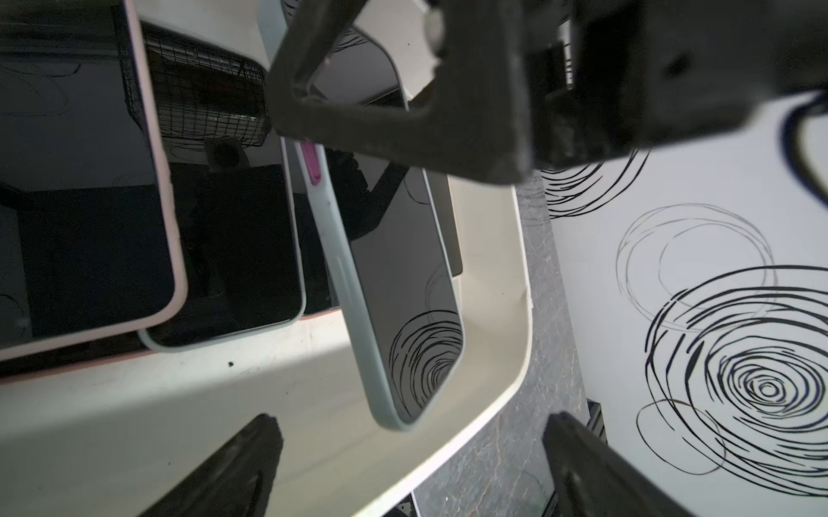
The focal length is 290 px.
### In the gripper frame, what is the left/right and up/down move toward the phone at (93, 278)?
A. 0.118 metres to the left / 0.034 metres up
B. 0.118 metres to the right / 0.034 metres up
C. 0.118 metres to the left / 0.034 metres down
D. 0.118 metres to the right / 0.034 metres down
A

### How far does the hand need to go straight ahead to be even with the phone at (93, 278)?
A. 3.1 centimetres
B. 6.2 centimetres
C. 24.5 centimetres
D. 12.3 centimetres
A

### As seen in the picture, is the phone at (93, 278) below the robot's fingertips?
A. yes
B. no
B

